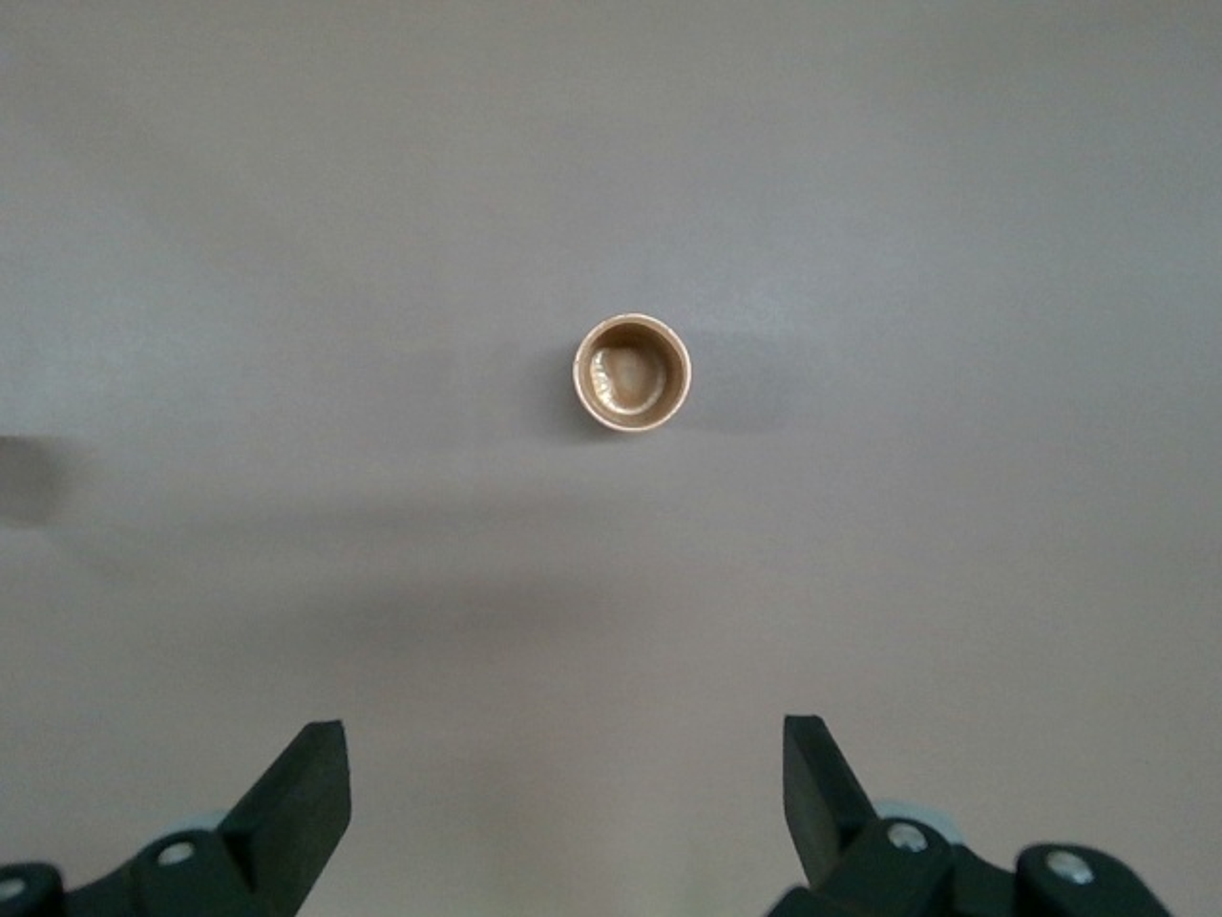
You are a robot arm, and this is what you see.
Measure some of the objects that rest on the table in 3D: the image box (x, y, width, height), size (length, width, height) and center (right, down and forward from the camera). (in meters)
- small brown cup: [573, 313, 118, 119]; [0.084, 0.083, 0.097]; [0.016, -0.065, 0.586] m

